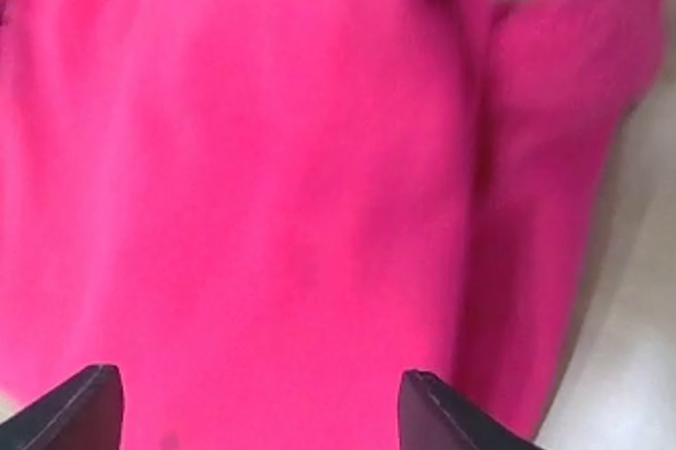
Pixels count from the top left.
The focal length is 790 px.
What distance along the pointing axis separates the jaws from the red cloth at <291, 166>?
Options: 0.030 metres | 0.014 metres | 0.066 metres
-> 0.066 metres
